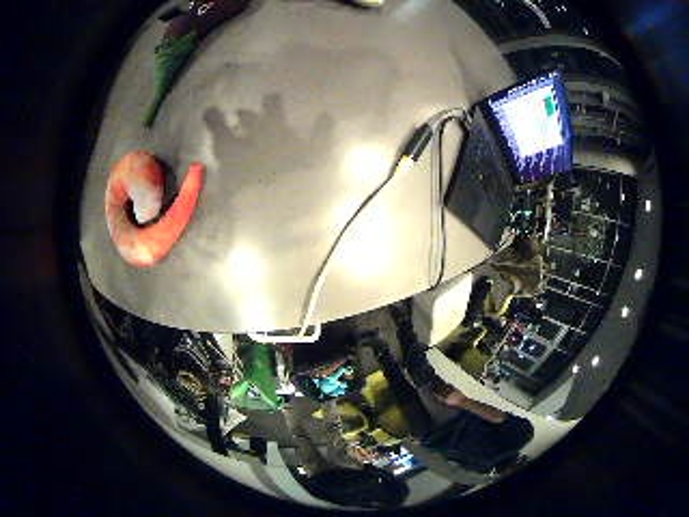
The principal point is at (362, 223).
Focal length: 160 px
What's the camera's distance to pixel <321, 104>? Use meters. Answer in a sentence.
Pixel <321, 104> lies at roughly 0.148 meters from the camera.
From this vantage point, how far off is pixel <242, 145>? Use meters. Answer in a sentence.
The estimated depth of pixel <242, 145> from the camera is 0.121 meters.
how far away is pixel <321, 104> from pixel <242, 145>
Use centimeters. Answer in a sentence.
The segment joining pixel <242, 145> and pixel <321, 104> has a length of 9.2 centimeters.
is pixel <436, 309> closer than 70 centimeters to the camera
no
